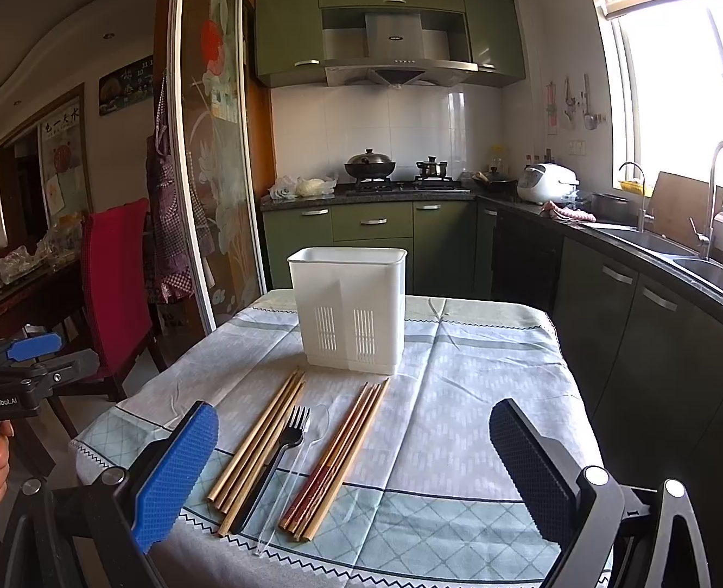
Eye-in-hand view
The depth of the point at (x=291, y=355) is 19.6 in.
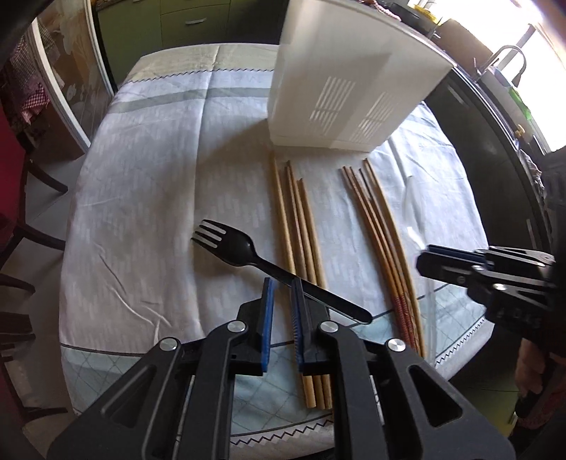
The depth of the point at (x=140, y=175) is 6.9 in.
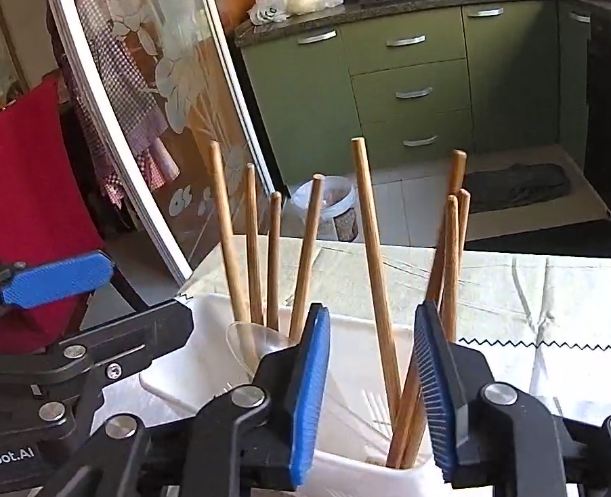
The depth of the point at (x=79, y=346) is 4.5 in.
